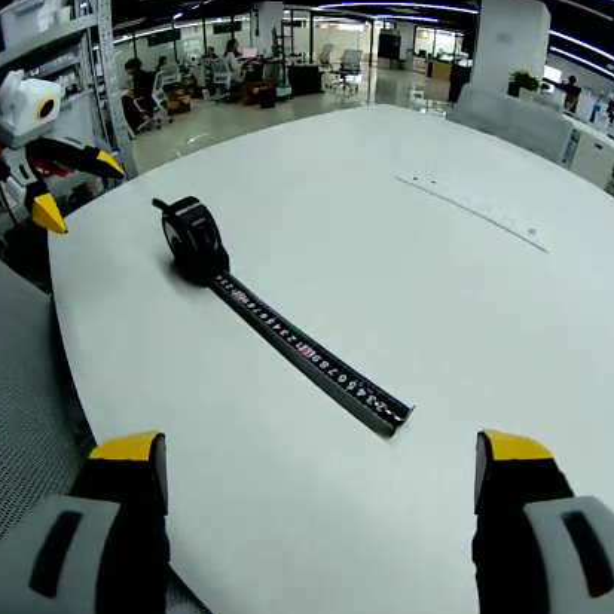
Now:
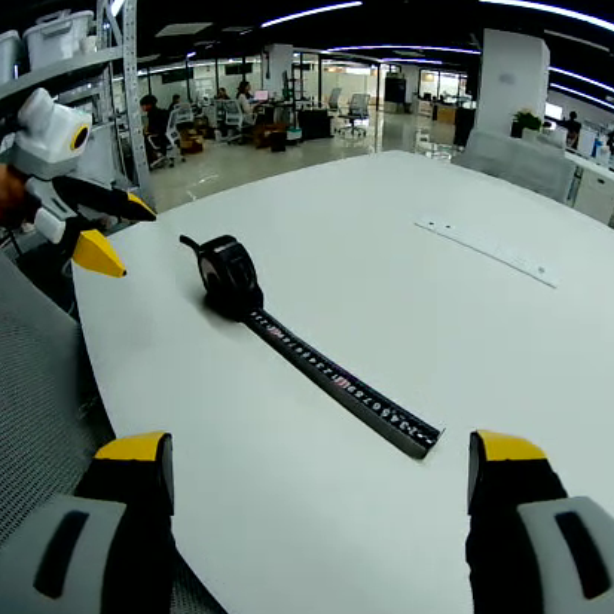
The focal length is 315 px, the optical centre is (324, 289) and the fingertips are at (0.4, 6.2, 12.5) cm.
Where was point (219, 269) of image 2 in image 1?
[180, 233]
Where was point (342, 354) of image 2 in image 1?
[310, 323]
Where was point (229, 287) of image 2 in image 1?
[191, 251]
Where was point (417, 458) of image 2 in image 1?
[384, 436]
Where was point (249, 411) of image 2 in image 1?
[211, 383]
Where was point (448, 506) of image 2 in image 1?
[418, 489]
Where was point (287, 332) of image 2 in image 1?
[252, 296]
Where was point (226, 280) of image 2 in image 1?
[188, 243]
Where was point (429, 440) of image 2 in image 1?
[398, 417]
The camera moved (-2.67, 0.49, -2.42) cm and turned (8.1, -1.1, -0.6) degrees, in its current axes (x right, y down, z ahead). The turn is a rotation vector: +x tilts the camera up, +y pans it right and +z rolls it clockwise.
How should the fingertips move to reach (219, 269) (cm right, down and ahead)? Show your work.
Same point in image 1: (180, 233)
Lens distortion: too large to triangulate
Estimated depth ≈ 34.0 cm
Right of the camera ≈ -11.9 cm
Down from the camera ≈ -2.2 cm
Offset = (right, down, depth) - fingertips = (-11.9, -2.2, 34.0) - (0.4, 6.2, 12.5) = (-12.3, -8.4, 21.5) cm
Between the fingers? no
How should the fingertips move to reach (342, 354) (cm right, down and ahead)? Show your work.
Same point in image 1: (310, 323)
Lens distortion: small
With the camera's turn undone = (310, 323) rotated by (-8.1, 1.1, 0.6) degrees = (315, 369)
Disparity in x = 315 - 342 = -27 px
Pixels from centre = 315 - 324 = -9 px
Depth = (focal length × move right - pixels from centre × move ahead) / disparity = (315 × (-2.67) - (-9) × (-2.42)) / (-27) = (-841.05 - 21.78) / (-27) = -862.83 / (-27) = 32.0 cm
Right of the camera = (x - centre x) × depth / focal length = (342 - 324) × 32.0 / 315 = 1.8 cm
Down from the camera = (y - centre y) × depth / focal length = (354 - 289) × 32.0 / 315 = 6.6 cm
Offset = (right, down, depth) - fingertips = (1.8, 6.6, 32.0) - (0.4, 6.2, 12.5) = (1.4, 0.4, 19.5) cm
Between the fingers? no
